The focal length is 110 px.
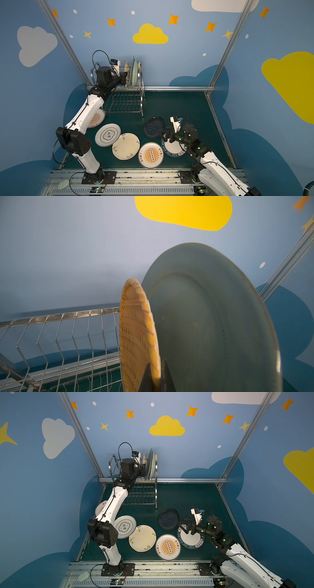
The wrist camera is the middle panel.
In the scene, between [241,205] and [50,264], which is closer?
[50,264]

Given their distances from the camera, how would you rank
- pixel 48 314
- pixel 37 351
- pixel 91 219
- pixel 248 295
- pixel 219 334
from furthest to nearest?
pixel 37 351
pixel 48 314
pixel 91 219
pixel 219 334
pixel 248 295

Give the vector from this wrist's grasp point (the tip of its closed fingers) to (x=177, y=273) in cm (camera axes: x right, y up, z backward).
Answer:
(2.7, 8.4, -3.2)

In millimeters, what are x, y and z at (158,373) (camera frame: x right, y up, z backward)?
(3, -42, -71)

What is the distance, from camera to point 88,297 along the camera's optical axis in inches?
11.27

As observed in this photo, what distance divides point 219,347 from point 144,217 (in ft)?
0.836

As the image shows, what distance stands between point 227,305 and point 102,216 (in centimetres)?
24.8

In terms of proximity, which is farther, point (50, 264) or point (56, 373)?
point (56, 373)

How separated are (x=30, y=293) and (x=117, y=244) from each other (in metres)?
0.211

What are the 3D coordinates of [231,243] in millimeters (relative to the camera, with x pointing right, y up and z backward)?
(243, 179, -345)

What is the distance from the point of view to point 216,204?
260mm

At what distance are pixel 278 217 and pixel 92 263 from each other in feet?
1.852

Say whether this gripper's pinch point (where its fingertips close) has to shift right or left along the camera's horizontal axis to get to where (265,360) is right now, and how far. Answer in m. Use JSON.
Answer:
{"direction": "right", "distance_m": 0.062}

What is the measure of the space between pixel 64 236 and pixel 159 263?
0.193 metres

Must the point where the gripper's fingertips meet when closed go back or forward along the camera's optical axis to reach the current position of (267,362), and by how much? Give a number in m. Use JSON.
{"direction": "back", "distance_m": 0.035}

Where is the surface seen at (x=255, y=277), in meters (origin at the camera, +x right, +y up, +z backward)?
(0.464, 0.118, -0.504)

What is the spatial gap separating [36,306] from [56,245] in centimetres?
15.3

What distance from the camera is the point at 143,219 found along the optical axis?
9.00 inches

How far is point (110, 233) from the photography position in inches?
8.81

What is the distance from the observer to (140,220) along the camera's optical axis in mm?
228

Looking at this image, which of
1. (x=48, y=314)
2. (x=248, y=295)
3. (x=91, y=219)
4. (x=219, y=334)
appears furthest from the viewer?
(x=48, y=314)

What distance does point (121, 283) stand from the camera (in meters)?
0.295

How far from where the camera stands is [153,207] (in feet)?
0.731

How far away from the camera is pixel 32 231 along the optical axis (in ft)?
0.611

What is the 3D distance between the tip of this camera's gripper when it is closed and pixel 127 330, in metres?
0.099

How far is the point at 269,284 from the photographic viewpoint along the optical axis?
1.899 ft

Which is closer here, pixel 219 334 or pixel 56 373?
pixel 219 334
